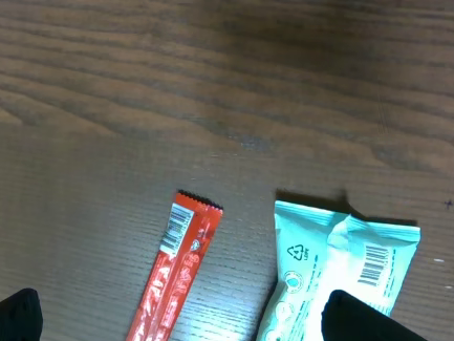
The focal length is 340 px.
**Question:** In this photo, is the red snack bag seen at x=195, y=214 on the right or the left side of the gripper?
**Answer:** Right.

**Question:** is the robot's hand on the left or right of the mint-green pouch seen at x=345, y=253 in this shot?
**Answer:** Left.

